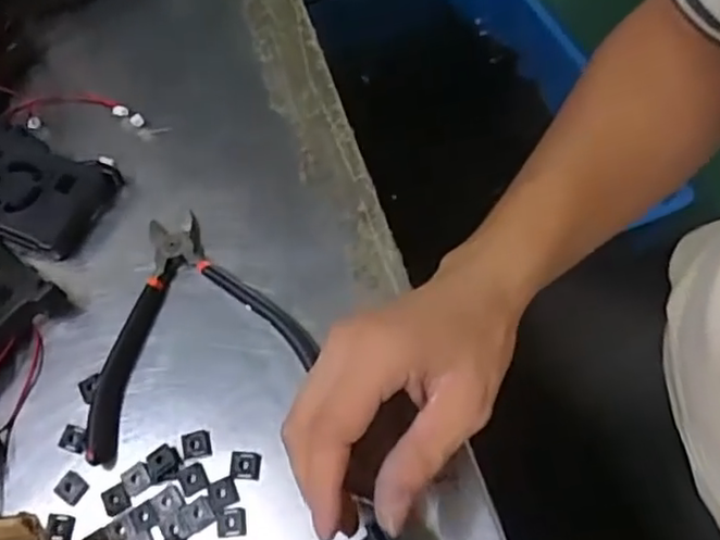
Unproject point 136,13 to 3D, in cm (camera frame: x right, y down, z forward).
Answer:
(-17.5, -20.1, 52.4)

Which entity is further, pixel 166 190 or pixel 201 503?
pixel 166 190

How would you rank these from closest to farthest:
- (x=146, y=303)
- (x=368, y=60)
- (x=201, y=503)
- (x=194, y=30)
(x=201, y=503) → (x=146, y=303) → (x=194, y=30) → (x=368, y=60)

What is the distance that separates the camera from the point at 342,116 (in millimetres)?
444

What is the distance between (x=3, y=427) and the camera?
0.378m

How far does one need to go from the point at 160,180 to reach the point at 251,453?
18.6 centimetres

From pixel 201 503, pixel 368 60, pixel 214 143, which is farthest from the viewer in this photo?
pixel 368 60

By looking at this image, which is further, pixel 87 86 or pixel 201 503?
pixel 87 86

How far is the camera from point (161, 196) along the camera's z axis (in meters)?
0.435

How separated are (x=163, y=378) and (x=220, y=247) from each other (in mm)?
84

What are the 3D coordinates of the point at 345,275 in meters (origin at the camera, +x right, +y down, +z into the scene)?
(-0.009, 0.003, 0.394)

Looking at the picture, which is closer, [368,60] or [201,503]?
[201,503]

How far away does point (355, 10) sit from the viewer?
46.55 inches

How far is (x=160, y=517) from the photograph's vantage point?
13.62 inches

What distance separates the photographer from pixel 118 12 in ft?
1.721

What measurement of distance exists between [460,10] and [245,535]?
41.88 inches

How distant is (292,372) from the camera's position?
378 mm

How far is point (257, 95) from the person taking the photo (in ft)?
1.532

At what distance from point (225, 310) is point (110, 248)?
8.8 cm

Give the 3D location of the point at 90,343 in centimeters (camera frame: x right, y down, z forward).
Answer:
(-15.6, 4.3, 39.5)

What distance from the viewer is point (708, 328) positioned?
438mm

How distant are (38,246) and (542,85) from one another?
106.0 cm
